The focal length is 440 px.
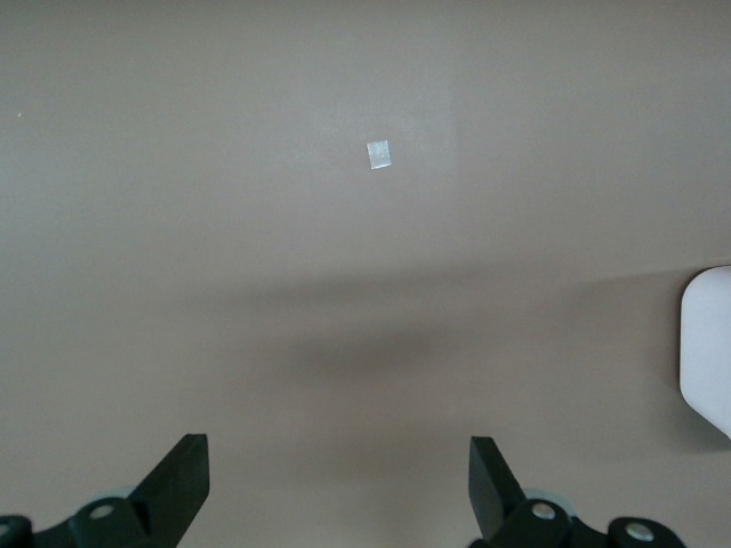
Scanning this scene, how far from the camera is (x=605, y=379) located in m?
0.57

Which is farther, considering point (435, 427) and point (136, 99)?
point (435, 427)

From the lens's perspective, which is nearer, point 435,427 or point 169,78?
point 169,78

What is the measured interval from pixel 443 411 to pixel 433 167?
1.022ft

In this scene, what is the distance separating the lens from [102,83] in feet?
1.62

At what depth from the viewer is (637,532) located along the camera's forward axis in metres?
0.10

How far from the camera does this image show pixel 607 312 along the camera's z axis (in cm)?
55.3

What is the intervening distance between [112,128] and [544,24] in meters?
0.50

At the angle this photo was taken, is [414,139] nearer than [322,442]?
Yes

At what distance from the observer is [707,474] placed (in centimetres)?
59.4

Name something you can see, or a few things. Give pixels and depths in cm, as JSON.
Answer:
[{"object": "lid", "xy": [708, 349], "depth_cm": 51.0}]

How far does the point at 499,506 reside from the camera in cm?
11.5

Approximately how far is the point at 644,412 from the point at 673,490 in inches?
4.86

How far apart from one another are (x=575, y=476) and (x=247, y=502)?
0.45 m

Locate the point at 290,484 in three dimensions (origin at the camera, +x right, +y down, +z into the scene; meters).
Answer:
(-0.107, 0.281, 0.602)

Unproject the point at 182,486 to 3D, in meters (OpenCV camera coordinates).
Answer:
(-0.056, 0.063, 0.132)

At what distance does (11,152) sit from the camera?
50.9 centimetres

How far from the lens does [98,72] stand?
491mm
